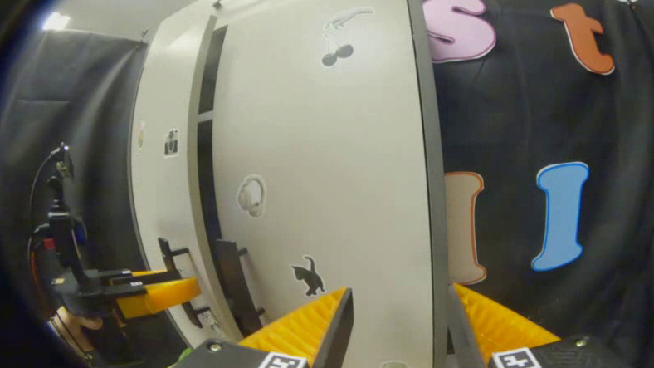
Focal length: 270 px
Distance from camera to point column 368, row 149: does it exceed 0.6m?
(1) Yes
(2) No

(2) No

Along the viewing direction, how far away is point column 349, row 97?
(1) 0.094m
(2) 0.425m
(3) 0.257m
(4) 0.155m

(3) 0.257m

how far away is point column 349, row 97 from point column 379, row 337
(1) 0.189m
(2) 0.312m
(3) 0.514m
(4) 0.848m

(2) 0.312m

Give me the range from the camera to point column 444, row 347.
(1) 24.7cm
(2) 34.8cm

(1) 24.7cm

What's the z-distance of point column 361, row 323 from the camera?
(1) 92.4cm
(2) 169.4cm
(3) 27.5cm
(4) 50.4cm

(3) 27.5cm

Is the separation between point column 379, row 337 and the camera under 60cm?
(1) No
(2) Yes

(2) Yes

